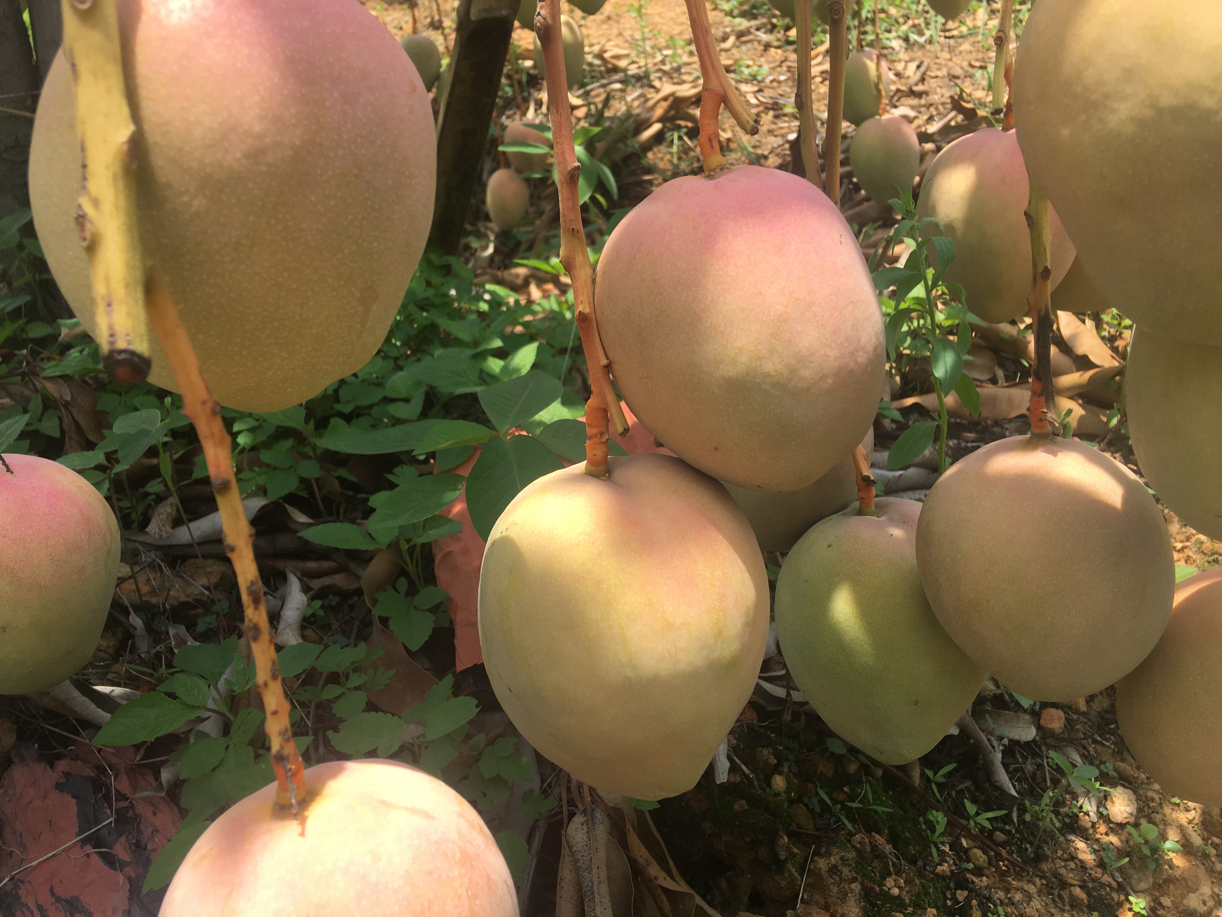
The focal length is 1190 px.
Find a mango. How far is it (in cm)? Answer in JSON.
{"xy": [623, 620], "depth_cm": 35.9}
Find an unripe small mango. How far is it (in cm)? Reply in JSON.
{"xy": [871, 635], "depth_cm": 47.0}
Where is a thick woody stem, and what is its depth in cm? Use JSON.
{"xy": [232, 535], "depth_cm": 28.6}
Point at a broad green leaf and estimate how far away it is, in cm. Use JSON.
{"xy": [373, 438], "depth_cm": 59.2}
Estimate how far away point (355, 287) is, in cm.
31.3
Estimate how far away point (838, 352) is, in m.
0.371
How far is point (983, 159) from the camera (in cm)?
54.8
